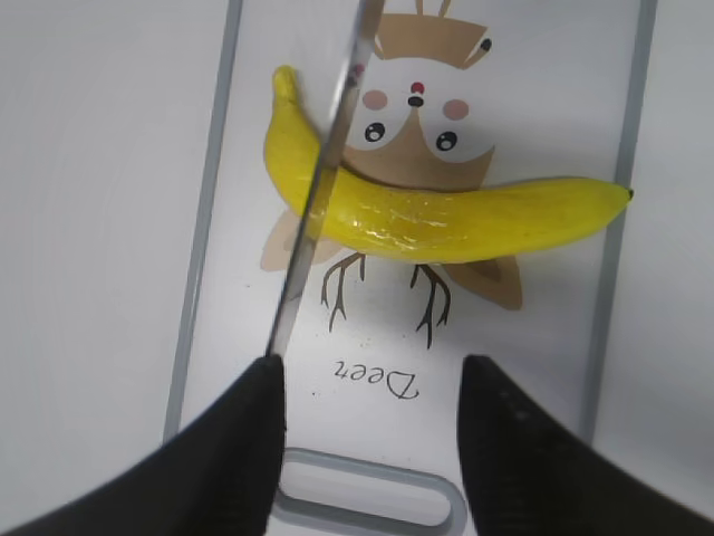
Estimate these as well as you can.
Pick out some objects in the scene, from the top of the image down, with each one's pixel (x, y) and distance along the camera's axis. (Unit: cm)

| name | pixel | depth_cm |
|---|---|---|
| white cutting board | [549, 94] | 28.5 |
| yellow banana | [363, 216] | 25.9 |

